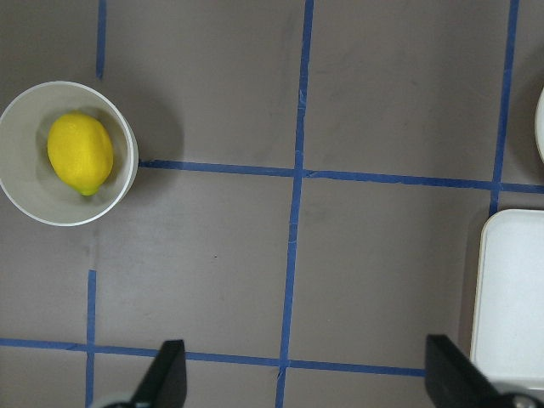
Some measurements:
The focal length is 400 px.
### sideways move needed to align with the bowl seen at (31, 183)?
left 28.5 cm

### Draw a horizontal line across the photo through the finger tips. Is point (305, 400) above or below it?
below

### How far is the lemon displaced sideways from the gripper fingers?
left 22.0 cm

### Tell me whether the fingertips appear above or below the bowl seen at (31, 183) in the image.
below

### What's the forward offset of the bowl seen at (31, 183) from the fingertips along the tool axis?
~28.9 cm

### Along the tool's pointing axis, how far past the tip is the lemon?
~27.3 cm

